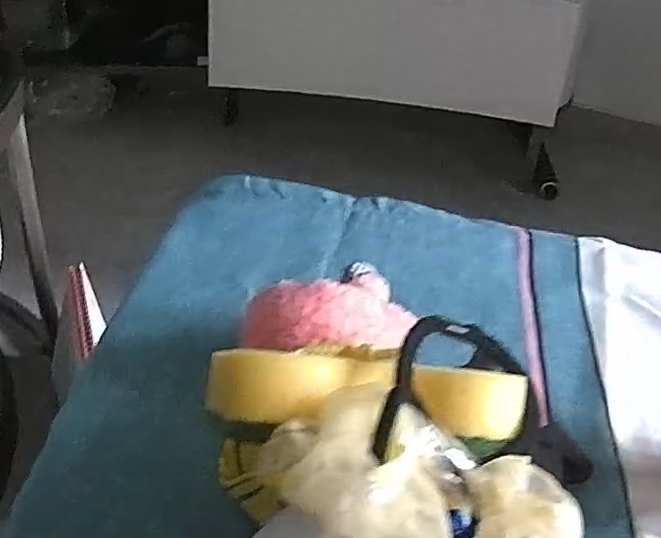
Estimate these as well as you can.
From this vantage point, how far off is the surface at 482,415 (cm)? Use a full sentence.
The surface at 482,415 appears at a camera distance of 23.6 cm.
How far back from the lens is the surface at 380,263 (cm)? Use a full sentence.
From the viewpoint of this photo, the surface at 380,263 is 47.9 cm away.
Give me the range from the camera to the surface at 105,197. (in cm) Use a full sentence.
The estimated depth of the surface at 105,197 from the camera is 127.3 cm.
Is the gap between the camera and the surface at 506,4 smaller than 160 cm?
yep
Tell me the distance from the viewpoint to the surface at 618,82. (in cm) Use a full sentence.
The camera sees the surface at 618,82 at a depth of 157.3 cm.
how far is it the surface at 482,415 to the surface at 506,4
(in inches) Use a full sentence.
The 3D distance between the surface at 482,415 and the surface at 506,4 comes to 39.6 in.
